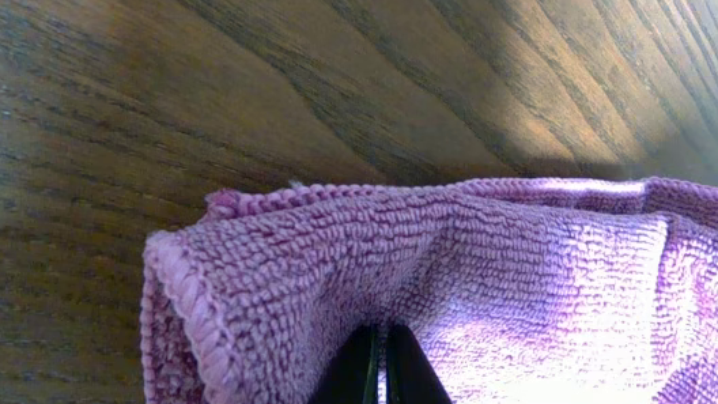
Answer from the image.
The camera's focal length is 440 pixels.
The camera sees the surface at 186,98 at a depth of 0.070 m.
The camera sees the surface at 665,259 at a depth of 0.113 m.
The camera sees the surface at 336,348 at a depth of 0.080 m.
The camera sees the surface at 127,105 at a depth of 0.066 m.
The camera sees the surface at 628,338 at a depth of 0.116 m.
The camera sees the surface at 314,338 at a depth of 0.072 m.
